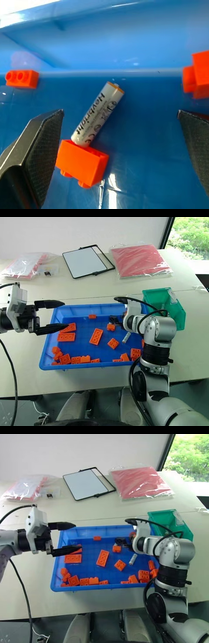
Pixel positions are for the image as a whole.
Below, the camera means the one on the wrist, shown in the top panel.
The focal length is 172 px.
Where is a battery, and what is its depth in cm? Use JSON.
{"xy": [98, 115], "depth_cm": 12.7}
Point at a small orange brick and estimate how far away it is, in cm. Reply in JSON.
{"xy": [81, 162], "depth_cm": 12.1}
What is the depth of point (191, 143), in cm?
8.7
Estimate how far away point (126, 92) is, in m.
0.133
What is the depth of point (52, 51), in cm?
12.4
